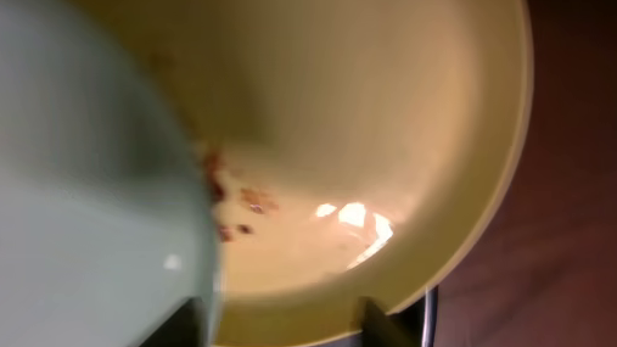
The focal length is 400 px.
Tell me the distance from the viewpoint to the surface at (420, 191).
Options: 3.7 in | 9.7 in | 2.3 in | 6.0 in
6.0 in
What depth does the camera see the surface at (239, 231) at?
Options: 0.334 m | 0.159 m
0.159 m
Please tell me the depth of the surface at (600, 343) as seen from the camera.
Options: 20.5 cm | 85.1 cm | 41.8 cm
20.5 cm
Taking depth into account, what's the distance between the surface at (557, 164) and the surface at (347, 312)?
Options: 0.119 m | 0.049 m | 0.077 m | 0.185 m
0.119 m
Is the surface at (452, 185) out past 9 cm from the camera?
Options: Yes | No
Yes
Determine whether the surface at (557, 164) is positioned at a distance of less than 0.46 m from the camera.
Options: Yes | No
Yes
